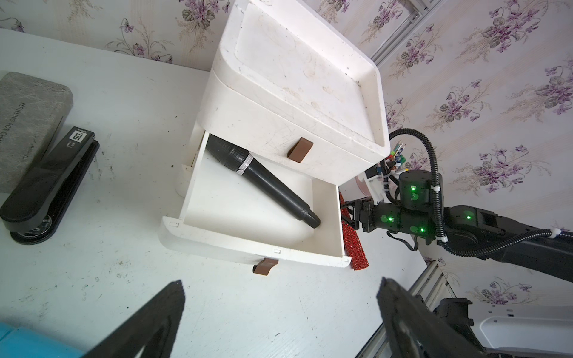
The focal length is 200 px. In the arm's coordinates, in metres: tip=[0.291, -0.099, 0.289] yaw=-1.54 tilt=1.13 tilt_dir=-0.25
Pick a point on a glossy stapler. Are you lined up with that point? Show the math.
Glossy stapler: at (46, 191)
Going straight down, the gripper lands at: (187, 310)
Gap right in the image ≈ -0.189 m
Gap up in the image ≈ 0.105 m
Image right, in the arm's axes = (cos(yaw), sin(yaw)) = (cos(-1.54), sin(-1.54)) = (0.031, -1.000)
Image up, in the arm's axes = (-sin(yaw), cos(yaw)) = (1.000, 0.031)
Move = gap right × image right + gap up × image up = -0.189 × (0.031, -1.000) + 0.105 × (1.000, 0.031) = (0.099, 0.192) m
Target = tip + move = (0.291, -0.099) + (0.099, 0.192) = (0.390, 0.093) m
Length of the move = √(0.099² + 0.192²) = 0.216 m
Lined up (within 0.02 m)? 0.216 ≥ 0.02, so no
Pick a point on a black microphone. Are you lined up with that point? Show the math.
Black microphone: at (263, 183)
Going straight down, the gripper lands at: (187, 310)
Gap right in the image ≈ 0.056 m
Gap up in the image ≈ 0.157 m
Image right, in the arm's axes = (cos(yaw), sin(yaw)) = (cos(-1.54), sin(-1.54)) = (0.031, -1.000)
Image up, in the arm's axes = (-sin(yaw), cos(yaw)) = (1.000, 0.031)
Move = gap right × image right + gap up × image up = 0.056 × (0.031, -1.000) + 0.157 × (1.000, 0.031) = (0.159, -0.051) m
Target = tip + move = (0.291, -0.099) + (0.159, -0.051) = (0.450, -0.150) m
Length of the move = √(0.159² + (-0.051)²) = 0.167 m
Lined up (within 0.02 m)? 0.167 ≥ 0.02, so no
